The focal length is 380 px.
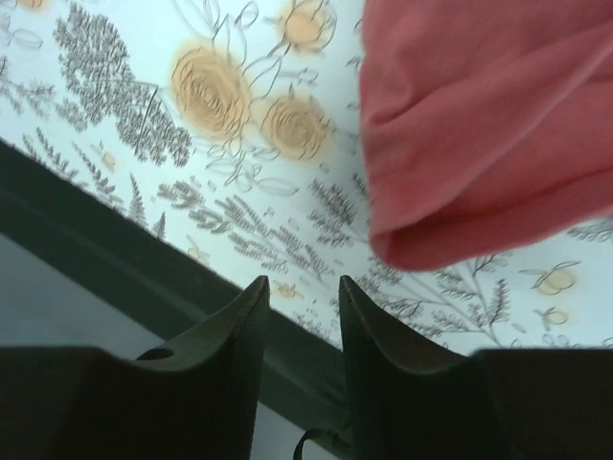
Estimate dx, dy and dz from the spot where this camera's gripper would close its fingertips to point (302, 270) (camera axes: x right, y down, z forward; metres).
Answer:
(-0.001, 0.000, 0.052)

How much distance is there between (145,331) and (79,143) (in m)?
0.175

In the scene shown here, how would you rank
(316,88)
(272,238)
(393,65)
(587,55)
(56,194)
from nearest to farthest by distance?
(587,55) < (393,65) < (316,88) < (272,238) < (56,194)

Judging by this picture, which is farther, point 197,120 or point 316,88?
point 197,120

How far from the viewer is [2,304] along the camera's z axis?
0.441 m

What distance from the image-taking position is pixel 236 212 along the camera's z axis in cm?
19.8

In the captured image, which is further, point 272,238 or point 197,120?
point 272,238

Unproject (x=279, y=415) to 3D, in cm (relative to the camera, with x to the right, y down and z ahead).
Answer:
(-2.3, 15.1, 31.2)

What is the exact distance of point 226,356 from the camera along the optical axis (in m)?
0.079

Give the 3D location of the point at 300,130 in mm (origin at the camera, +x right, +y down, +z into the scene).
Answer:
(-3, -42, 155)

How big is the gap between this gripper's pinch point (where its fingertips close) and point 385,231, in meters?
0.048

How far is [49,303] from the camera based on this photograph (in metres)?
0.389

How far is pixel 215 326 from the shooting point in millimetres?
93

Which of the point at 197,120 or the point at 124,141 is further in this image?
the point at 124,141

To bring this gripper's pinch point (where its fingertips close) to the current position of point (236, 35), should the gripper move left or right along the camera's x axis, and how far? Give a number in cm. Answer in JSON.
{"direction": "left", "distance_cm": 2.6}

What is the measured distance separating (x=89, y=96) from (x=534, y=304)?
0.235 metres

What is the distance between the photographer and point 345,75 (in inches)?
5.29

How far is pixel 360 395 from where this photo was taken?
0.099 meters

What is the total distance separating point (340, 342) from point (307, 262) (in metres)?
0.059

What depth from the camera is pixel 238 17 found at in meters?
0.139

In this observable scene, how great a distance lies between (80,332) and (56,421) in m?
0.436

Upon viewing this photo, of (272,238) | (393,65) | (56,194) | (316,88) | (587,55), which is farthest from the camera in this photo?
(56,194)

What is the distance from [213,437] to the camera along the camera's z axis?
0.069m

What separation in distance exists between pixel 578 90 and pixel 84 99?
216mm

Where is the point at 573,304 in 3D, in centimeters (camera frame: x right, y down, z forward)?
(10.5, 2.8, 14.7)

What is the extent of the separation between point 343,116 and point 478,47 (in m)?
0.051

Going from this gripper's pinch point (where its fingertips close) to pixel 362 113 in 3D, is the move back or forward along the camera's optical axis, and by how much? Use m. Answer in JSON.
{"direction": "back", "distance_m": 0.026}
